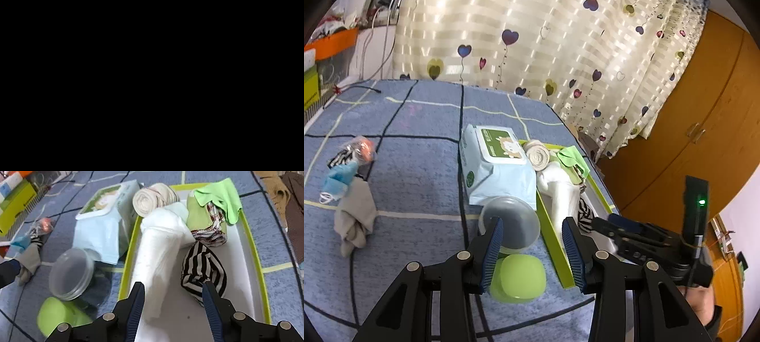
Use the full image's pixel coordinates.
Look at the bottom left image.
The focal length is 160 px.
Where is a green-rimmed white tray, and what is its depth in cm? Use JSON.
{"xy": [253, 249], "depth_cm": 17.2}
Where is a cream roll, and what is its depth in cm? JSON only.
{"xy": [152, 199], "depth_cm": 21.8}
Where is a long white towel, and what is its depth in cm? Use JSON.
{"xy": [157, 249], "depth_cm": 16.7}
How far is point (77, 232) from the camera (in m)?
0.199
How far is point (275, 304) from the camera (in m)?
0.151
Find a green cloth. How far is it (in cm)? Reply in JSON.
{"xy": [221, 195], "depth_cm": 22.4}
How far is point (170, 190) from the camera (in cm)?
24.6
